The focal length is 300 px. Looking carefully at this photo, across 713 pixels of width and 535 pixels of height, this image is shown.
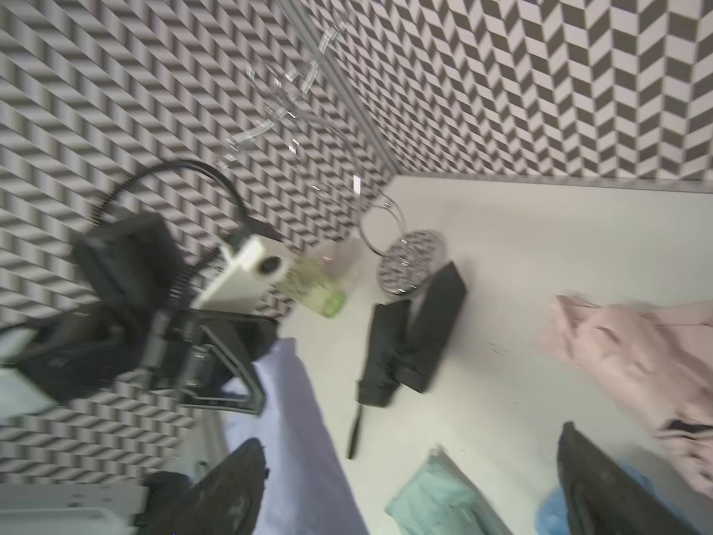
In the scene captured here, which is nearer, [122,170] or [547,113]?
[547,113]

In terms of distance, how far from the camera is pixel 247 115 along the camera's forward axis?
652 millimetres

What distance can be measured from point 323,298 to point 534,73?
1.628ft

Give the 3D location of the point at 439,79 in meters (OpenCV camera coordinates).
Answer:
(0.147, -0.305, 0.517)

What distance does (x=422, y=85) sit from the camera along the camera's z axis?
0.556 meters

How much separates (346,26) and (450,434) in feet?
2.205

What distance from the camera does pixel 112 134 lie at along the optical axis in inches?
21.61

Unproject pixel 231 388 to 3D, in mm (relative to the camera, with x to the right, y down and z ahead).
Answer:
(-101, 93, 253)

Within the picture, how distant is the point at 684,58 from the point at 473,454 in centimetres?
45.4

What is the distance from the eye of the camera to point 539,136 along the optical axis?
18.02 inches

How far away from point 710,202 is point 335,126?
0.702 meters

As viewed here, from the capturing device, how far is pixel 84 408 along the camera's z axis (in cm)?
61.7

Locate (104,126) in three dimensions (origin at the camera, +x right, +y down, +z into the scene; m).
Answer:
(-0.409, -0.214, 0.541)

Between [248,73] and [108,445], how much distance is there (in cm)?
76.0

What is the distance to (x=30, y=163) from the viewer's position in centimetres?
51.1

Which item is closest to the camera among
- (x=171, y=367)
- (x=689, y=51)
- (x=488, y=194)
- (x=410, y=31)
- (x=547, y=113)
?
(x=171, y=367)

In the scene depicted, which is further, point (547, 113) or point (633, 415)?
point (547, 113)

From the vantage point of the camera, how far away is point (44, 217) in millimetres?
532

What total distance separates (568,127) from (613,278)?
0.218 meters

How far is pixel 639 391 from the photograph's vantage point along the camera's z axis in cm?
23.4

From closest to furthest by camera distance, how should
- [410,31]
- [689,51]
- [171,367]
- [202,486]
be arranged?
[202,486]
[171,367]
[689,51]
[410,31]

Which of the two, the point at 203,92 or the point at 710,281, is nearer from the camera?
the point at 710,281

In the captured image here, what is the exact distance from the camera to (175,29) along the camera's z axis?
55.8cm
